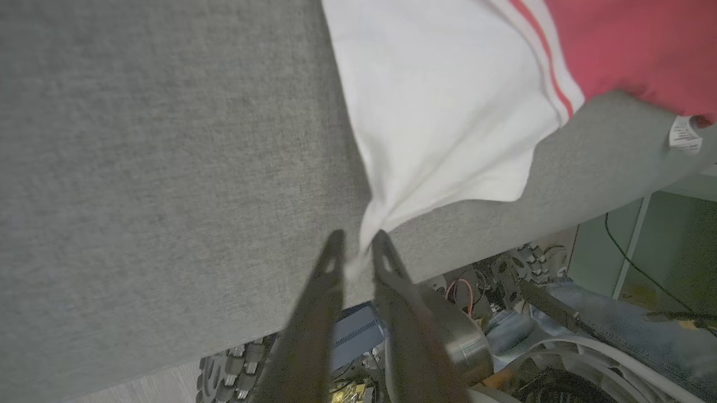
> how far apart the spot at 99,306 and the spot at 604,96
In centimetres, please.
roughly 28.9 centimetres
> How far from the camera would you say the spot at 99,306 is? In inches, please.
roughly 3.9 inches
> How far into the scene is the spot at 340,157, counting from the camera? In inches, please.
roughly 4.4 inches
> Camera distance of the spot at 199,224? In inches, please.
roughly 4.0 inches
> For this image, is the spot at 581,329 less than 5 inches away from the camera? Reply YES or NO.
NO
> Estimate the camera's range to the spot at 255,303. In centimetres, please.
roughly 13.0 centimetres
